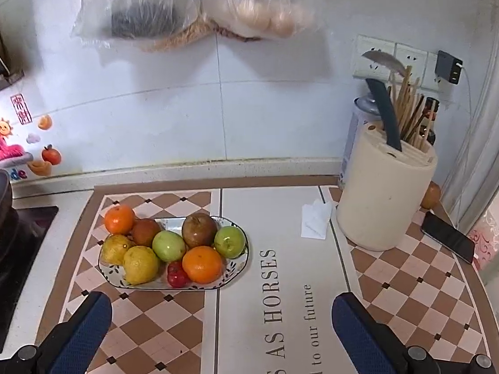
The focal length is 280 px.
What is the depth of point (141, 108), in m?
0.516
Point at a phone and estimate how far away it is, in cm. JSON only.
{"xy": [433, 226], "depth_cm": 47.8}
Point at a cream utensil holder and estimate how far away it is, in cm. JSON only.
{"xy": [386, 182], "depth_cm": 36.8}
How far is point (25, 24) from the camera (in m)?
0.338
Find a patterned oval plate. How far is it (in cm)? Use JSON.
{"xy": [112, 272], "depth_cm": 46.2}
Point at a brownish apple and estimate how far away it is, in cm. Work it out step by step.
Position in the image: (199, 228)
Edge pixels: (181, 231), (218, 227)
Span in pixels = √((218 − 181)² + (231 − 227)²) = 37 px
Actual span ≈ 6.2 cm
Depth = focal length × actual span / span in pixels = 280 × 6.2 / 37 = 46.9 cm
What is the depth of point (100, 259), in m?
0.469
